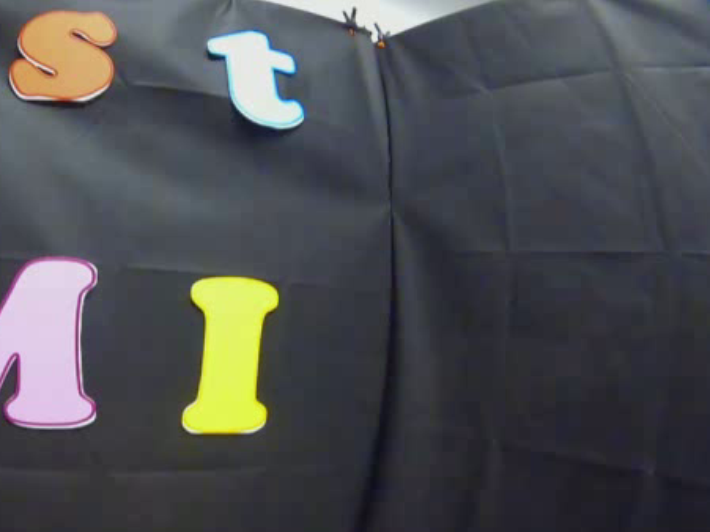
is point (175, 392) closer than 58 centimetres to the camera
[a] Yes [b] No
[b]
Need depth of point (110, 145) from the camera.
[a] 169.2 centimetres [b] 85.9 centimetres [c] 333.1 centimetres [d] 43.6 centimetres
[b]
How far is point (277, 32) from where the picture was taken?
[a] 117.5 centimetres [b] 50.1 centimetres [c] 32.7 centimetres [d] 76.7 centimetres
[a]
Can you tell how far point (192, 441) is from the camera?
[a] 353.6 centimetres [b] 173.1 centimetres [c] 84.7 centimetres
[c]
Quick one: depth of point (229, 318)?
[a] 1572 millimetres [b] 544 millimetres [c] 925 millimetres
[c]
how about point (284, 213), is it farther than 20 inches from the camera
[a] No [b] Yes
[b]
